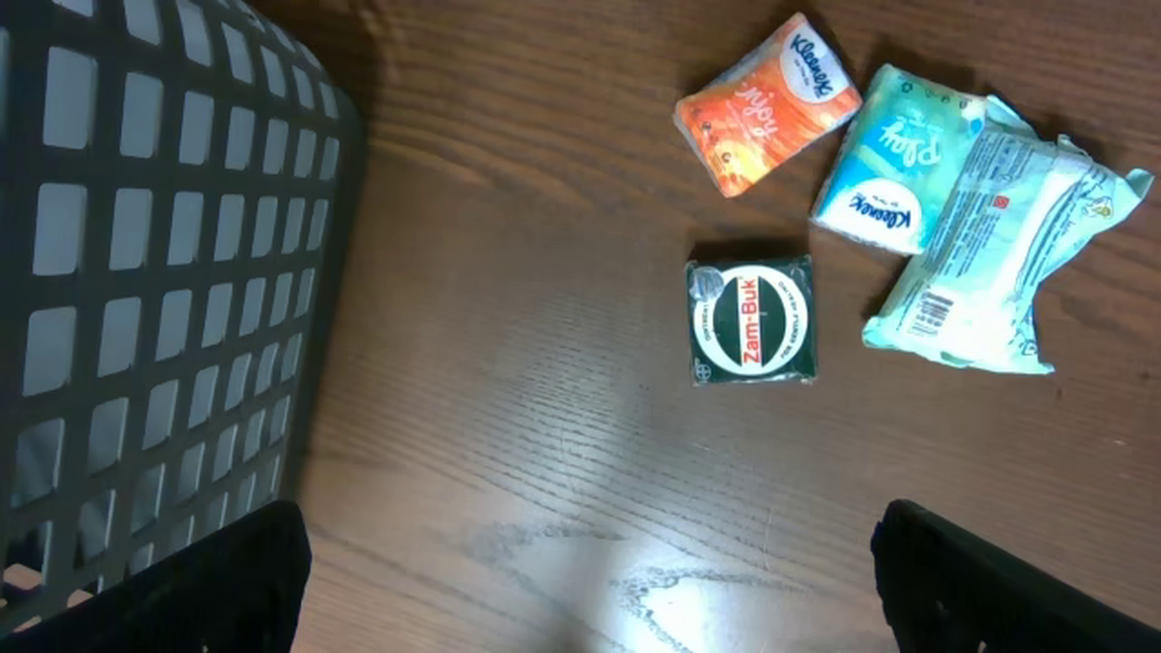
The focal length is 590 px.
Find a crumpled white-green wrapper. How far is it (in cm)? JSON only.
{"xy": [998, 245], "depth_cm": 25.9}
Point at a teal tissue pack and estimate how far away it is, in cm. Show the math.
Position in the image: (898, 153)
Opposite edges: (862, 242), (935, 84)
Size in the image = √((935 − 862)² + (242 − 84)²) = 174 px
Actual size ≈ 7.5 cm
Distance = focal length × actual size ÷ size in the image = 590 × 7.5 ÷ 174 = 25.4 cm
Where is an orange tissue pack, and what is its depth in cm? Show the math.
Position in the image: (766, 106)
Opposite edges: (697, 154), (837, 56)
Size in the image = √((837 − 697)² + (154 − 56)²) = 171 px
Actual size ≈ 7.5 cm
Distance = focal length × actual size ÷ size in the image = 590 × 7.5 ÷ 171 = 25.9 cm
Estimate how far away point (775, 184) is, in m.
0.307
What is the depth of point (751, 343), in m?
0.296
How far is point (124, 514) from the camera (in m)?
0.217
